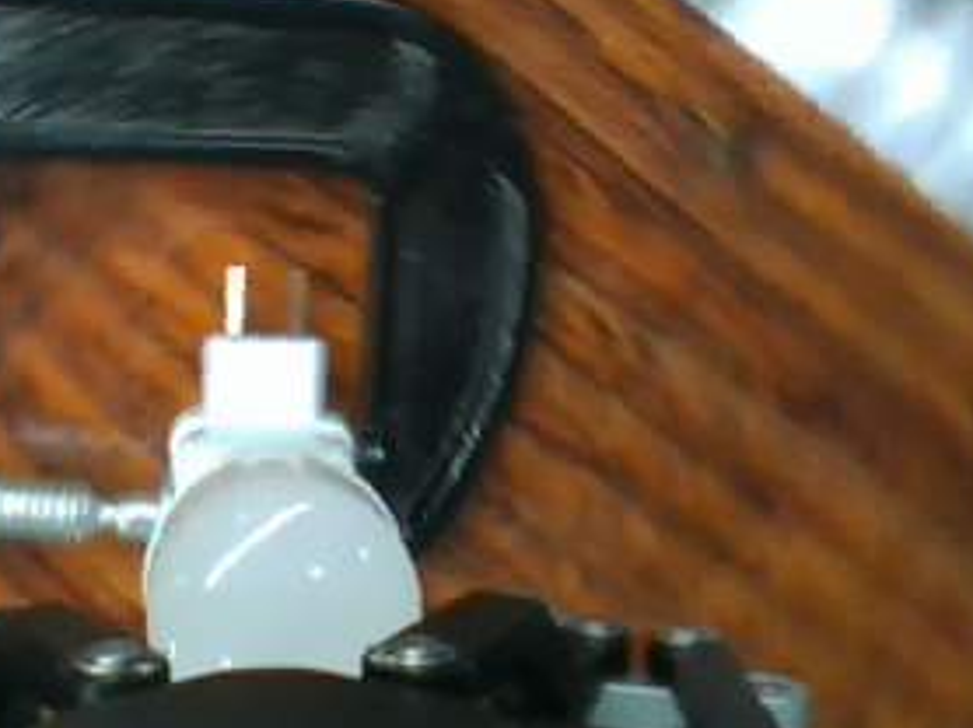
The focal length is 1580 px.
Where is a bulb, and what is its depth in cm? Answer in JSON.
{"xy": [281, 579], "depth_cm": 28.2}
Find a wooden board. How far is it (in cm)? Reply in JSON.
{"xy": [834, 467], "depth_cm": 38.9}
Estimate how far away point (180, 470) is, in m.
0.348
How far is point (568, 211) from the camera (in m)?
0.386
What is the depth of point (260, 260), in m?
0.385
